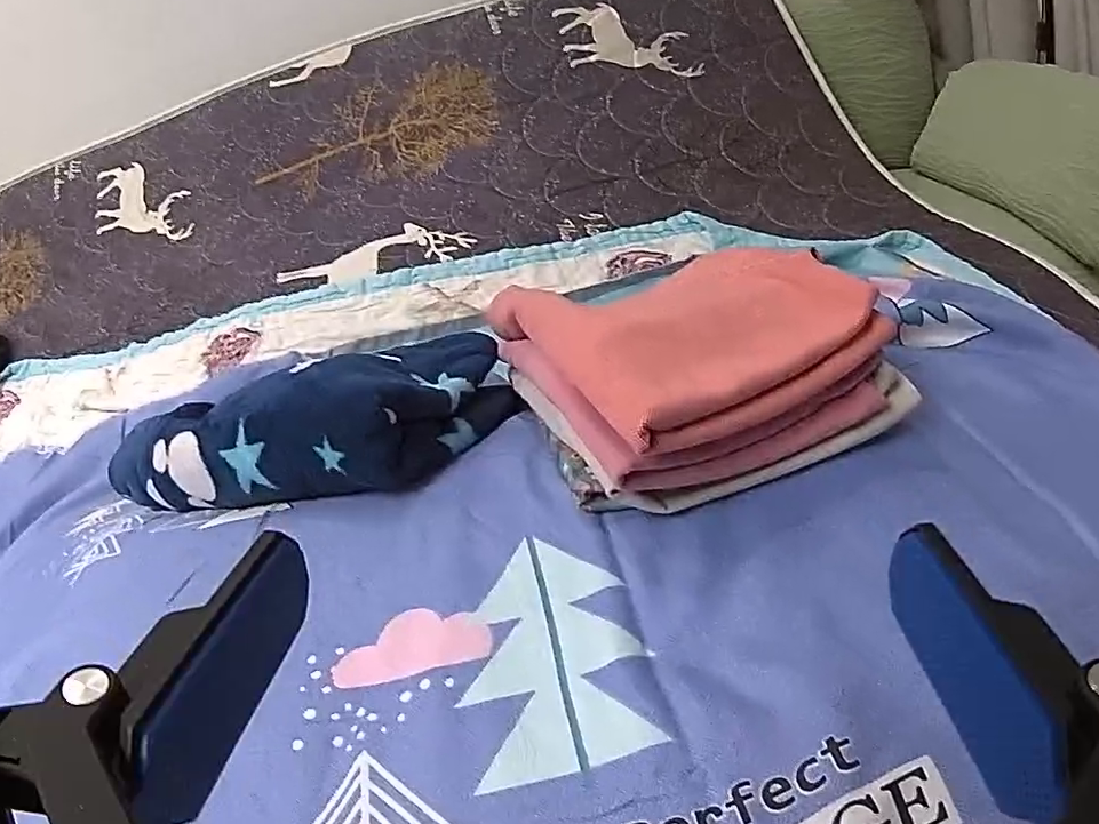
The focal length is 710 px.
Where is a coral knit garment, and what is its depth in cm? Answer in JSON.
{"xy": [748, 332], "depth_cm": 42.2}
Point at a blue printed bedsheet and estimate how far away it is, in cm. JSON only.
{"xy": [684, 770], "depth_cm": 24.7}
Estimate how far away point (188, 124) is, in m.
1.15
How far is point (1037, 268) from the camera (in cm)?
75.8
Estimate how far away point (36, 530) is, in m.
0.60
